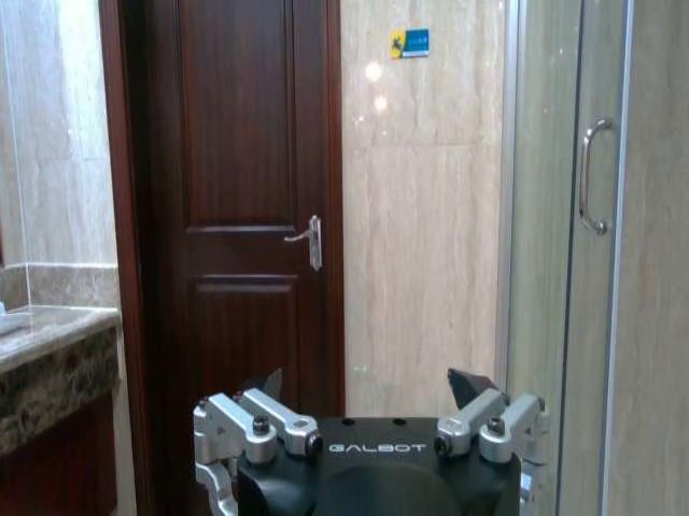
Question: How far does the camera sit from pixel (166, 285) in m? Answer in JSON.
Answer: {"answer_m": 1.4}

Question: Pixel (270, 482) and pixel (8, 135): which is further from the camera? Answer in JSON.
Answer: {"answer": "pixel (8, 135)"}

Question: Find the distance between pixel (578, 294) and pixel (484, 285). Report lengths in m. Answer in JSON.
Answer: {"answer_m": 0.4}

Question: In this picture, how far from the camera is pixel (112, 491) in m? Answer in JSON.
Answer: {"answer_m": 1.4}

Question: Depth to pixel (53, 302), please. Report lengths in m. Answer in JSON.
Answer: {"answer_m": 1.3}

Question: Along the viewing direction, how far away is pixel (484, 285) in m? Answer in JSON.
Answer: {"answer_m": 1.1}

